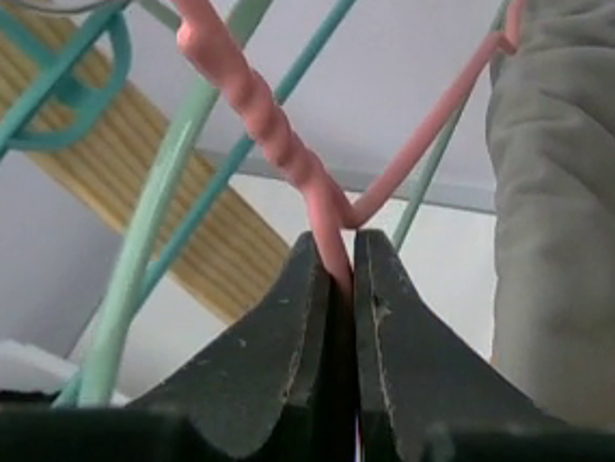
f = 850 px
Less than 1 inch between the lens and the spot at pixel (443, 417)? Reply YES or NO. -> NO
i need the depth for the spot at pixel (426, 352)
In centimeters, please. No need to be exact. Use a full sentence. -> The estimated depth of the spot at pixel (426, 352) from the camera is 9 centimeters.
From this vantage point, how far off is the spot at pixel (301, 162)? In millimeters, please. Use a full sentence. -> The spot at pixel (301, 162) sits 131 millimeters from the camera.
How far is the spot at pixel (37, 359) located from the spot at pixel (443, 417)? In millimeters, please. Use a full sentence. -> In the real scene, the spot at pixel (37, 359) and the spot at pixel (443, 417) are separated by 824 millimeters, point to point.
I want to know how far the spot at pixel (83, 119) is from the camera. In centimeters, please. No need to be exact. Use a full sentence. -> The range from the camera to the spot at pixel (83, 119) is 31 centimeters.
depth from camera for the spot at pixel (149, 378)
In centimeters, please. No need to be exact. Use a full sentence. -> The spot at pixel (149, 378) sits 91 centimeters from the camera.
